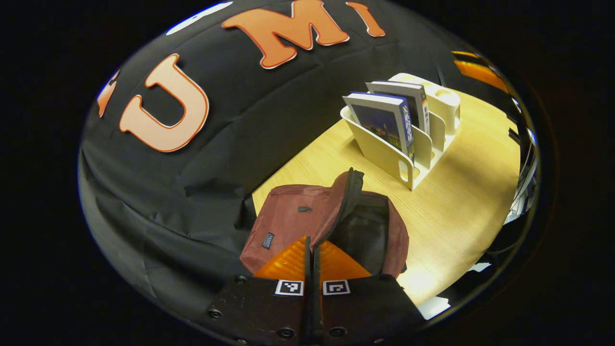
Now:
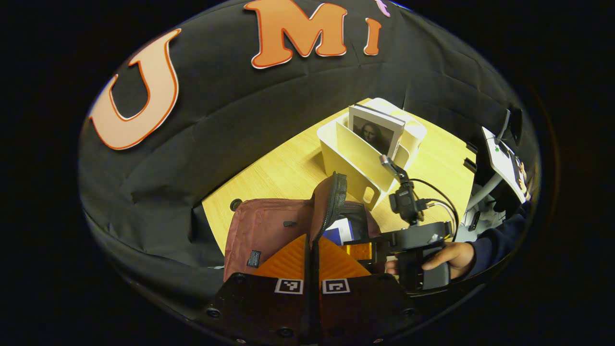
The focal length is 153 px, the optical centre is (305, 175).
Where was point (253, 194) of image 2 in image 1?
[295, 182]
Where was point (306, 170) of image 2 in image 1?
[345, 154]
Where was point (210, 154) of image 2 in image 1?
[251, 147]
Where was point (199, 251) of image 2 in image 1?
[242, 237]
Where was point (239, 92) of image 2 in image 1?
[262, 91]
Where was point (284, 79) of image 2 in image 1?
[300, 72]
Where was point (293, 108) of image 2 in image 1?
[322, 98]
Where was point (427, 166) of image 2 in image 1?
[472, 139]
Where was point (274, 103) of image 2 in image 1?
[300, 95]
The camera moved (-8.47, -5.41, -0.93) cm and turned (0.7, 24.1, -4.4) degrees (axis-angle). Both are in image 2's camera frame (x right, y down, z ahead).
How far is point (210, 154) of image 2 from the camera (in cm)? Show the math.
Same point in image 1: (251, 147)
Lens distortion: too large to triangulate
Estimated depth ~ 40.8 cm
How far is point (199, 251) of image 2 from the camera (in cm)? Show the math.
Same point in image 1: (242, 237)
Lens distortion: too large to triangulate
Estimated depth ~ 38.1 cm
